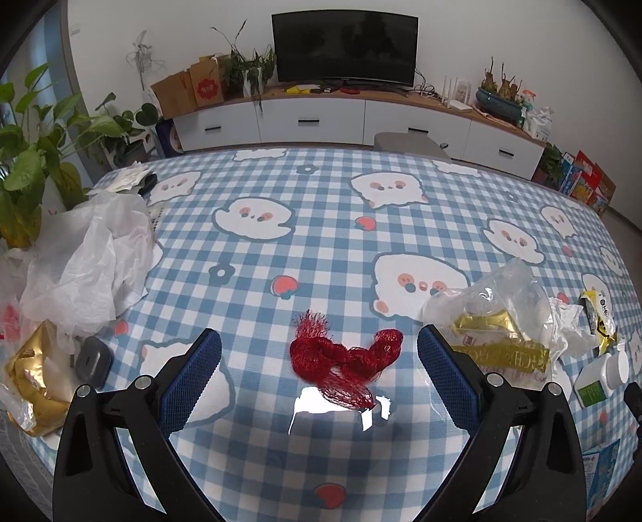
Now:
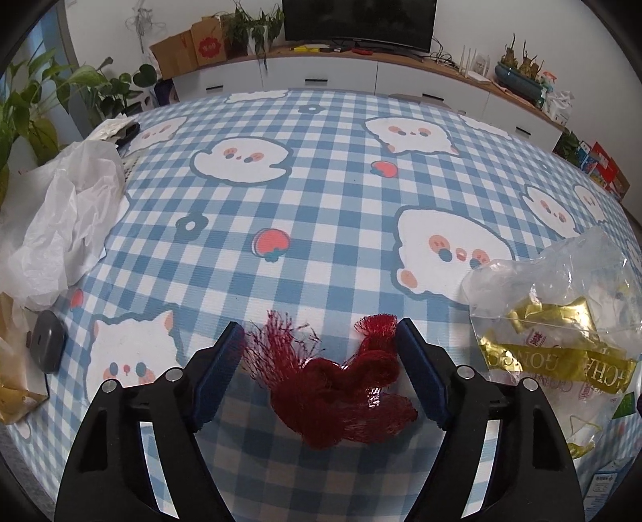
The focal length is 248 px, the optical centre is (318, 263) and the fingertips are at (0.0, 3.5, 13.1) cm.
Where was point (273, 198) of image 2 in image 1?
[283, 252]
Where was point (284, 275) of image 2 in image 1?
[295, 308]
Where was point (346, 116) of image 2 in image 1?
[336, 175]
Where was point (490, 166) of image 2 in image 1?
[456, 207]
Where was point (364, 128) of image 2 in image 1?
[350, 187]
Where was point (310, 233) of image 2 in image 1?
[312, 278]
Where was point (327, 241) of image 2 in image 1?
[324, 283]
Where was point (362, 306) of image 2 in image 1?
[350, 327]
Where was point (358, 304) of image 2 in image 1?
[346, 326]
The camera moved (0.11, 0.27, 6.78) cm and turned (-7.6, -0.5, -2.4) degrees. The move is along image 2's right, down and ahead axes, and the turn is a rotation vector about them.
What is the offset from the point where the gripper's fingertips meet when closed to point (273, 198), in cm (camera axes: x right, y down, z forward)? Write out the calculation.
Same point in image 1: (283, 252)
Lens distortion: too large to triangulate
Depth ≈ 17.8 cm
Right of the camera ≈ -3.4 cm
Down from the camera ≈ -4.8 cm
From the fingertips = (right, down, depth) − fingertips = (-3.4, -4.8, 17.8) − (0.0, 3.5, 13.1) = (-3.4, -8.3, 4.7) cm
If I closed now, would that point be between the fingertips? no
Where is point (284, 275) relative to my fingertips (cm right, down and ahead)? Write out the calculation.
Same point in image 1: (295, 308)
Lens distortion: small
With the camera's turn undone = (295, 308) rotated by (7.6, 0.5, 2.4) degrees = (296, 274)
Disparity in x = 296 − 284 = 12 px
Pixels from centre = 296 − 318 = -22 px
Depth = (focal length × move right − pixels from centre × move ahead) ÷ disparity = (248 × 0.11 − (-22) × 6.78) ÷ 12 = (27.28 − (-149.16)) ÷ 12 = 176.44 ÷ 12 = 14.7 cm
Right of the camera = (x − centre x) × depth ÷ focal length = (284 − 318) × 14.7 ÷ 248 = -2.0 cm
Down from the camera = (y − centre y) × depth ÷ focal length = (275 − 263) × 14.7 ÷ 248 = 0.7 cm
From the fingertips = (right, down, depth) − fingertips = (-2.0, 0.7, 14.7) − (0.0, 3.5, 13.1) = (-2.0, -2.8, 1.6) cm
If I closed now, would that point be between the fingertips? no
